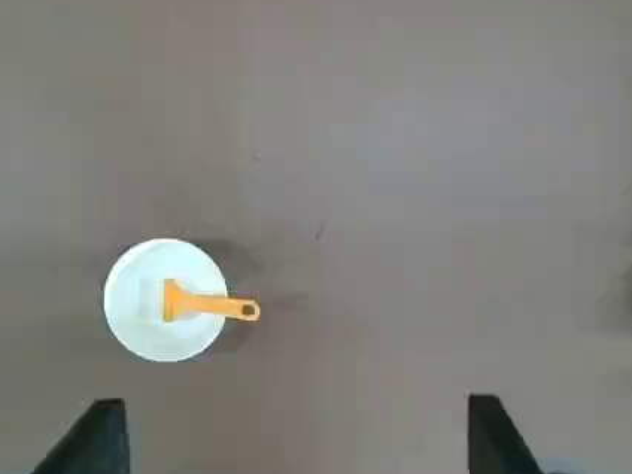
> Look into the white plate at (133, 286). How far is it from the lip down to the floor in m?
approx. 0.040 m
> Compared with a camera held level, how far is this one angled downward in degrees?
approx. 84°
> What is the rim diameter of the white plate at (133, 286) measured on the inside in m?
approx. 0.108 m
